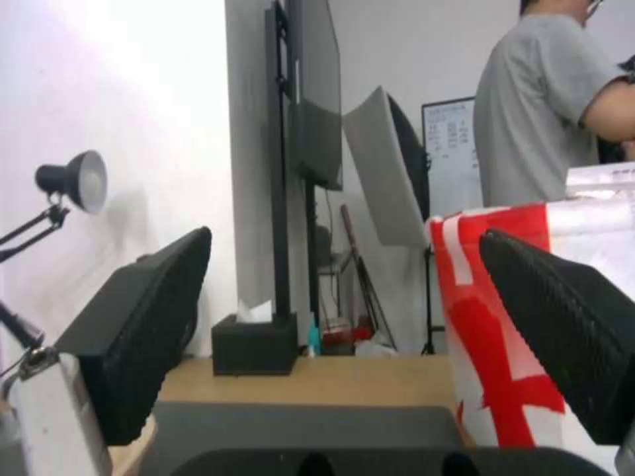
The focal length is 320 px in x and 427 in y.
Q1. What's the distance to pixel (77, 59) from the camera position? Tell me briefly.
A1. Roughly 984 mm.

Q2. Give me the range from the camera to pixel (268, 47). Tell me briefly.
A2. Its depth is about 1009 mm.

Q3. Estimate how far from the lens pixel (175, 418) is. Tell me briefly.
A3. Roughly 628 mm.

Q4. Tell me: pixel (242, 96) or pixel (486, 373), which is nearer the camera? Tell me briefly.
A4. That's pixel (486, 373).

